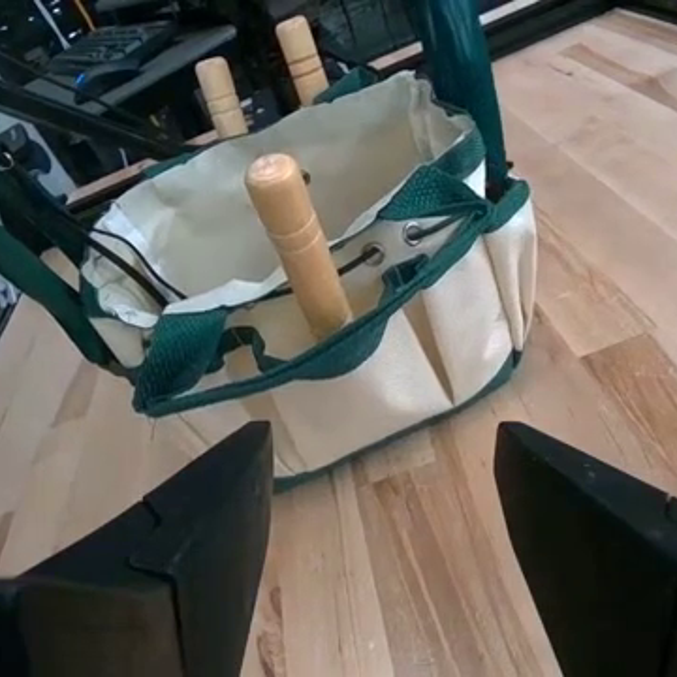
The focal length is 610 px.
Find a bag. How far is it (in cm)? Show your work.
Position in the image: (157, 281)
Opposite edges: (235, 138), (384, 440)
Span in the image = √((384 - 235)² + (440 - 138)²) = 337 px
Real span ≈ 17.4 cm
Distance = focal length × real span / span in the image = 610 × 17.4 / 337 = 31.5 cm
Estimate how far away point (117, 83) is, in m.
1.05
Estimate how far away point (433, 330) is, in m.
0.26
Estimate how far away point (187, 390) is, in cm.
23.3
